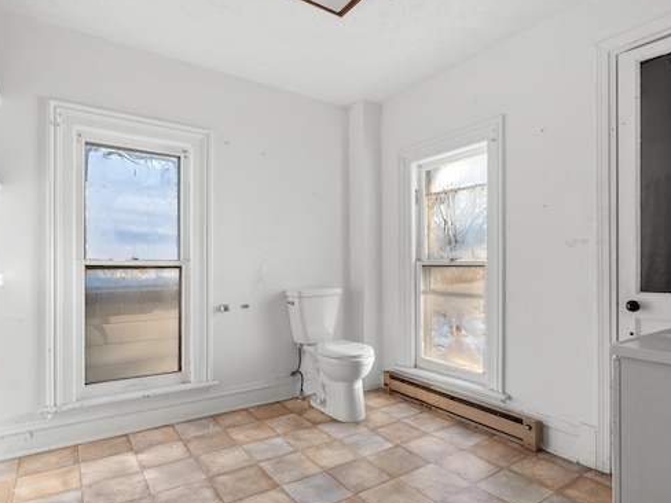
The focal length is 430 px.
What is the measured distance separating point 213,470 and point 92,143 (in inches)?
77.4

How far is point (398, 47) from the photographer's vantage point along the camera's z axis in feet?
8.57

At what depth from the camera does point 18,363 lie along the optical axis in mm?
2259

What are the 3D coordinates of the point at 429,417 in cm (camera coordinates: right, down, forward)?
(62, 109, 282)

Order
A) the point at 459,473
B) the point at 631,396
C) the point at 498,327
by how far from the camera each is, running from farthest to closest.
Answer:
the point at 498,327 > the point at 459,473 > the point at 631,396

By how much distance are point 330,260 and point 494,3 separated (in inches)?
78.7

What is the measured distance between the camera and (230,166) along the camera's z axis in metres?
2.94

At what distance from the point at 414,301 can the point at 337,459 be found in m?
1.37

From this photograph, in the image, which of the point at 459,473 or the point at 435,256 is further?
the point at 435,256

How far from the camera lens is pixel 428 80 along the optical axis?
3.05m

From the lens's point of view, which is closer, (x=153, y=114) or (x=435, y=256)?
(x=153, y=114)

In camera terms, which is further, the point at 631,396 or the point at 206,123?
the point at 206,123

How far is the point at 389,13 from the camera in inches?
88.6

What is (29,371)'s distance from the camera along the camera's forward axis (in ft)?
7.50

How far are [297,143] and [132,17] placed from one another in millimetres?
1331

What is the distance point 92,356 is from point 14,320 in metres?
0.46

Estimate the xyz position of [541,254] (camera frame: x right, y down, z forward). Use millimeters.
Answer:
(1128, 19, 2356)

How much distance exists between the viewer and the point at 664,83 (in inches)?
74.9

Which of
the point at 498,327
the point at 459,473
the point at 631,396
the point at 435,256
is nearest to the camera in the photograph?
the point at 631,396

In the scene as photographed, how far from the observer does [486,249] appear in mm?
2740

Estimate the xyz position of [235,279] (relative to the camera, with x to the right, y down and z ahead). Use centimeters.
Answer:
(-69, 20, 297)

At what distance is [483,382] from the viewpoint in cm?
271

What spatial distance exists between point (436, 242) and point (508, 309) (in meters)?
0.78
